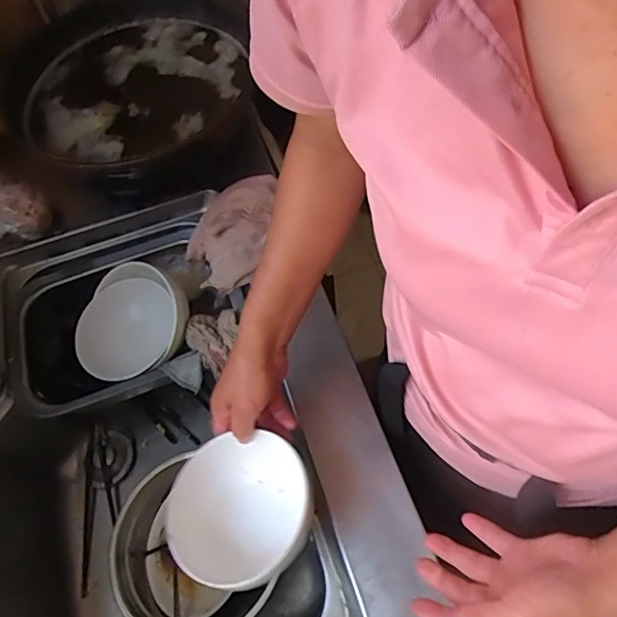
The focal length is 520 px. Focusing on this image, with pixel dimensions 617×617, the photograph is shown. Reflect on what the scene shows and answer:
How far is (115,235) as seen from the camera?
0.824m

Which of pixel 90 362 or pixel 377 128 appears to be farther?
pixel 90 362

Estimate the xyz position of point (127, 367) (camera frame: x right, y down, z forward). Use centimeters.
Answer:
(-26.4, 8.5, 76.8)

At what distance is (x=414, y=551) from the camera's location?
546 millimetres

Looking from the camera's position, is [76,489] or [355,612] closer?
[355,612]

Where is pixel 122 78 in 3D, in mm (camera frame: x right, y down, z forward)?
(-308, -381, 851)

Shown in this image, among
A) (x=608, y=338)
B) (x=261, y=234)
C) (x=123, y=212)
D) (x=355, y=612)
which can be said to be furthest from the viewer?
(x=123, y=212)

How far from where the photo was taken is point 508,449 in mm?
396

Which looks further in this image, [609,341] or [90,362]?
[90,362]

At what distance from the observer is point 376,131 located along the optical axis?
0.270 meters

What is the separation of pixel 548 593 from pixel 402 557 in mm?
206

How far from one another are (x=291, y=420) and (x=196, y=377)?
0.186 m

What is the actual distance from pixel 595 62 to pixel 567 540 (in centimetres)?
34.9

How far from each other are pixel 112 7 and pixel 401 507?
38.34 inches

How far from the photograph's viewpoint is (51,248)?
81.0 cm

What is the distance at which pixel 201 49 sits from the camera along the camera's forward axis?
2.829 feet

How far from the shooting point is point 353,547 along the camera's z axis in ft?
1.861

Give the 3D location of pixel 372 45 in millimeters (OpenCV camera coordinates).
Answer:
(31, -126, 244)

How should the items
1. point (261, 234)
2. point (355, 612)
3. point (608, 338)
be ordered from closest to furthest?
point (608, 338), point (355, 612), point (261, 234)

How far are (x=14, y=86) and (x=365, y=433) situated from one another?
78.3 cm

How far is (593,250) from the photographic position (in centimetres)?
21.3

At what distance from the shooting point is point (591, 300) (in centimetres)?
22.8

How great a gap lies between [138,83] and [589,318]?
0.824 metres
